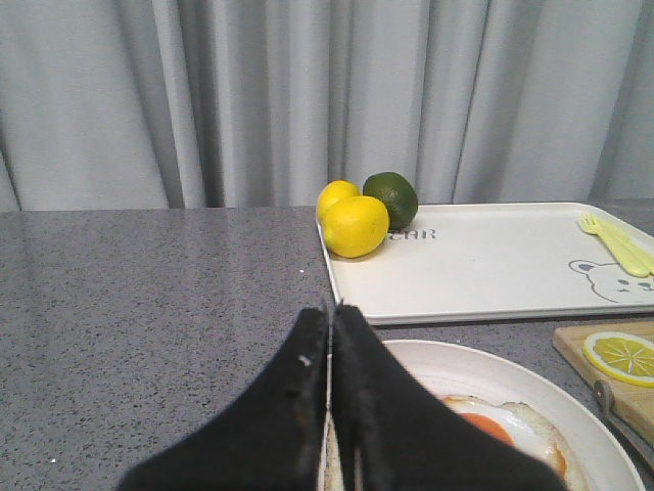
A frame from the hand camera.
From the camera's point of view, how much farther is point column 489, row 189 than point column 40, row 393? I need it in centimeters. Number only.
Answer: 42.8
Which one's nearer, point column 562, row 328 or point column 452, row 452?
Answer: point column 452, row 452
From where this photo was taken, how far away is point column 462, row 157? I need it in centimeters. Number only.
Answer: 72.2
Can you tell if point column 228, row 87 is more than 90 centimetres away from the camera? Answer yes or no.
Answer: No
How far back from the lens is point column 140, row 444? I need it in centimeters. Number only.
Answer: 30.6
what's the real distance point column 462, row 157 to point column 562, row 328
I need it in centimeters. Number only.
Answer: 37.2
